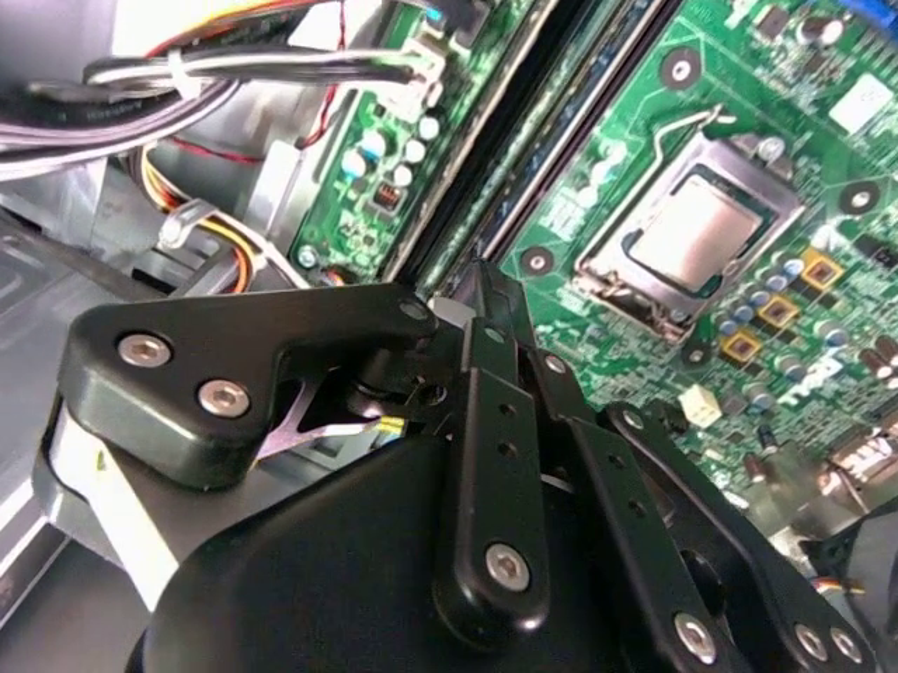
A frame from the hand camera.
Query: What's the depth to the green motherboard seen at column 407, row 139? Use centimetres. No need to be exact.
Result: Maybe 18 cm.
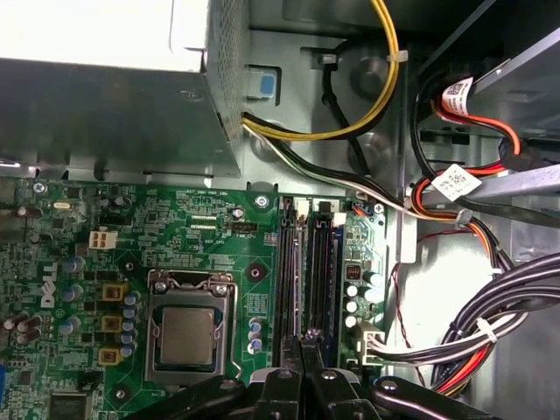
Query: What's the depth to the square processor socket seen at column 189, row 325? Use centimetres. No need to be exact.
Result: Maybe 20 cm.
